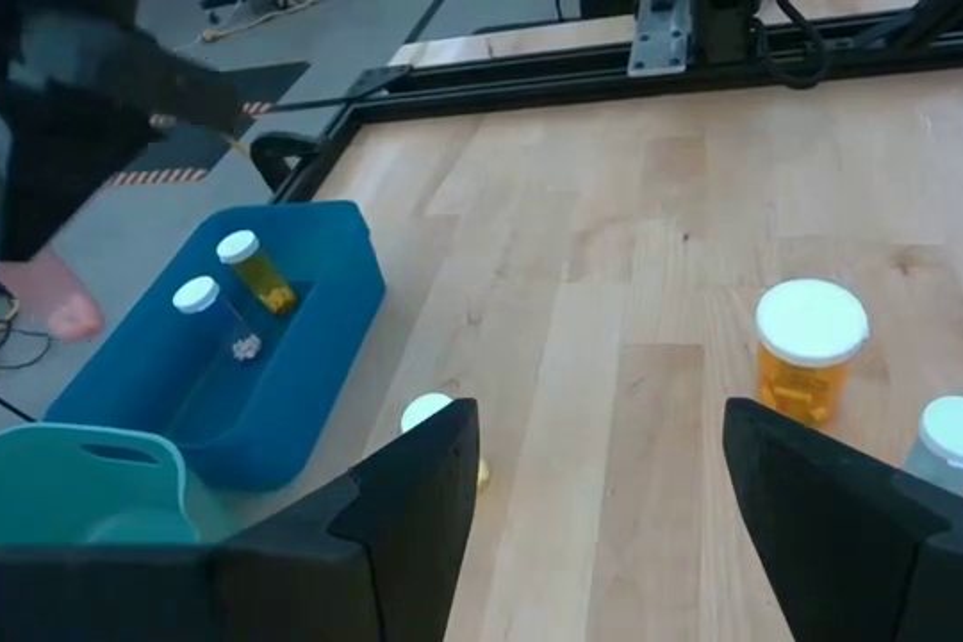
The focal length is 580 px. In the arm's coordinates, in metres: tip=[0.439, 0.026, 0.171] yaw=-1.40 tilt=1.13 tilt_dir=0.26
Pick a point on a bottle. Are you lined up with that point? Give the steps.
Bottle: pixel (962, 443)
Where the gripper would land, going straight down: below the picture
Error right in the picture ~ 0.120 m
Error up in the picture ~ 0.052 m
Picture right, in the arm's axes = (cos(yaw), sin(yaw)) = (cos(-1.40), sin(-1.40)) = (0.170, -0.985)
Picture up, in the arm's axes = (-sin(yaw), cos(yaw)) = (0.985, 0.170)
Move = error right * picture right + error up * picture up = 0.120 * (0.170, -0.985) + 0.052 * (0.985, 0.170) = (0.072, -0.109) m
Target = tip + move = (0.439, 0.026) + (0.072, -0.109) = (0.511, -0.083) m
Length of the move = sqrt(0.072**2 + (-0.109)**2) = 0.131 m
Lined up (within 0.02 m)? 0.131 >= 0.02, so no
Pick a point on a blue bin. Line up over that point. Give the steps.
Blue bin: pixel (200, 403)
Where the gripper would land, going straight down: below the picture
Error right in the picture ~ -0.281 m
Error up in the picture ~ 0.166 m
Picture right, in the arm's axes = (cos(yaw), sin(yaw)) = (cos(-1.40), sin(-1.40)) = (0.170, -0.985)
Picture up, in the arm's axes = (-sin(yaw), cos(yaw)) = (0.985, 0.170)
Move = error right * picture right + error up * picture up = -0.281 * (0.170, -0.985) + 0.166 * (0.985, 0.170) = (0.116, 0.305) m
Target = tip + move = (0.439, 0.026) + (0.116, 0.305) = (0.555, 0.331) m
Length of the move = sqrt(0.116**2 + 0.305**2) = 0.326 m
Already lined up (within 0.02 m)? 0.326 >= 0.02, so no
